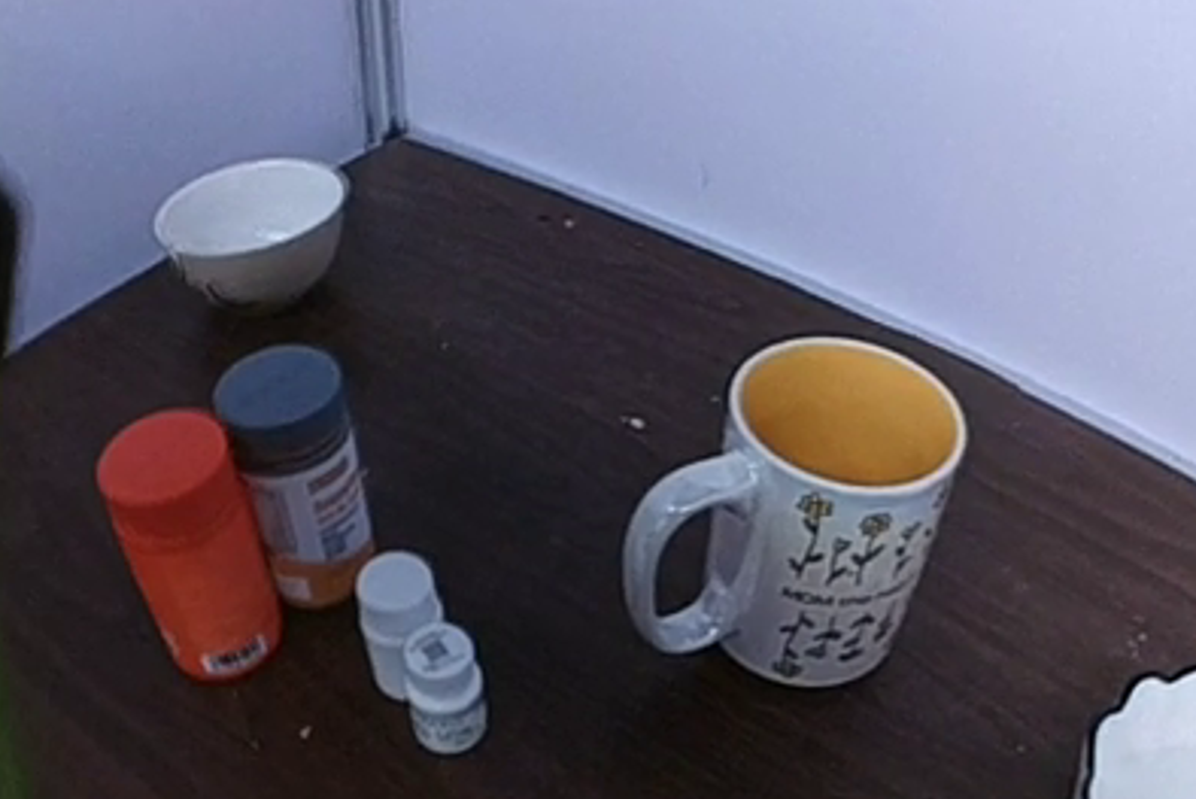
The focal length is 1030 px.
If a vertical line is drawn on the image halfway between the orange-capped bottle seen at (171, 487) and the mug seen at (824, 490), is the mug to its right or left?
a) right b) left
a)

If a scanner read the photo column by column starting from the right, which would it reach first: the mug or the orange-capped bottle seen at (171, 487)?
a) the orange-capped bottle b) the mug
b)

